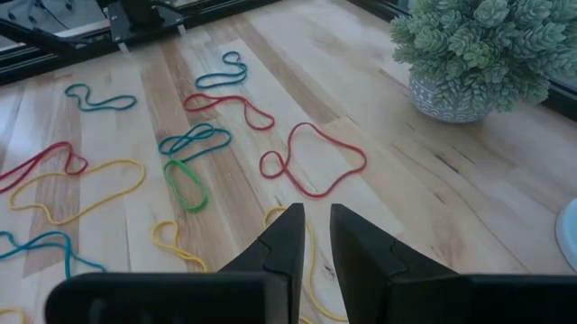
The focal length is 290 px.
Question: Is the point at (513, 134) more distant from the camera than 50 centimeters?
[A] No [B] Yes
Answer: A

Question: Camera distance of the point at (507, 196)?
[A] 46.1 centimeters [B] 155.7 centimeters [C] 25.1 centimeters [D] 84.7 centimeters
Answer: C

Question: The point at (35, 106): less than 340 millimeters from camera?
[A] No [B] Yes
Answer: A

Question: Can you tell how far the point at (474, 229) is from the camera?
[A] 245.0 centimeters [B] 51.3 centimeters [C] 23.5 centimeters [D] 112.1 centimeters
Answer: C

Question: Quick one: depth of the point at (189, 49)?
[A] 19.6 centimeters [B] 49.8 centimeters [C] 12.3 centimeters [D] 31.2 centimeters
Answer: B

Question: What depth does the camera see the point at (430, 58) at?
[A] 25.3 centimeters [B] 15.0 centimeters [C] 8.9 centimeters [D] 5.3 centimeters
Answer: A

